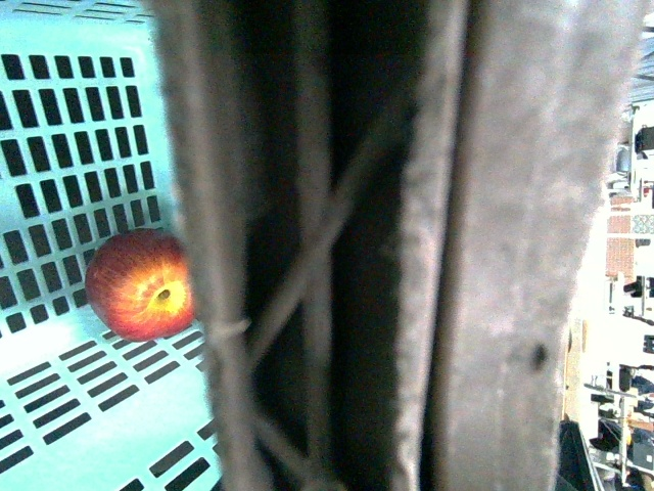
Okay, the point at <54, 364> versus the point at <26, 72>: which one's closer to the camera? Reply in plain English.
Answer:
That would be the point at <26, 72>.
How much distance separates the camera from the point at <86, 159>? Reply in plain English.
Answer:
26.2 cm, roughly.
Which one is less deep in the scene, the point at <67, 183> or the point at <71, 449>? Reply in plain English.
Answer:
Looks like the point at <71, 449>.
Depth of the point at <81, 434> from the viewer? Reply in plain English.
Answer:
Roughly 22.6 cm.
